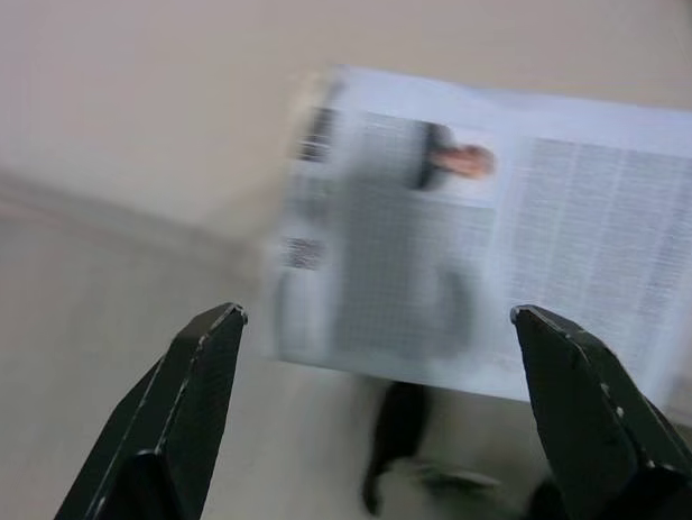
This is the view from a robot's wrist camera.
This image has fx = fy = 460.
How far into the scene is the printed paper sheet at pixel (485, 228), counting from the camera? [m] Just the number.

0.199

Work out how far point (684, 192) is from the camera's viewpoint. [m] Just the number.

0.192

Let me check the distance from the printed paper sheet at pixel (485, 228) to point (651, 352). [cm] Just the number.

10.2

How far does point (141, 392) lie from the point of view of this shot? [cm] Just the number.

7.6

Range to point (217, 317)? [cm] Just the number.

9.8

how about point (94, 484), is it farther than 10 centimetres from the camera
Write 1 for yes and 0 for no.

0

